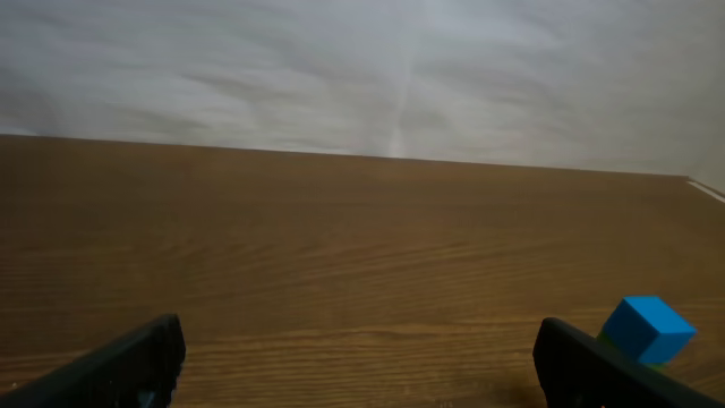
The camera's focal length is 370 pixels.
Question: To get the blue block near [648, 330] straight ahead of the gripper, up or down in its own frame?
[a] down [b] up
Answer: [a]

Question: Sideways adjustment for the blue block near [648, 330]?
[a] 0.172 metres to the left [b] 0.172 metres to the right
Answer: [b]

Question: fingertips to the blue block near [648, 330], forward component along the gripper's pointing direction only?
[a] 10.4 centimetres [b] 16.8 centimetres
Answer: [a]

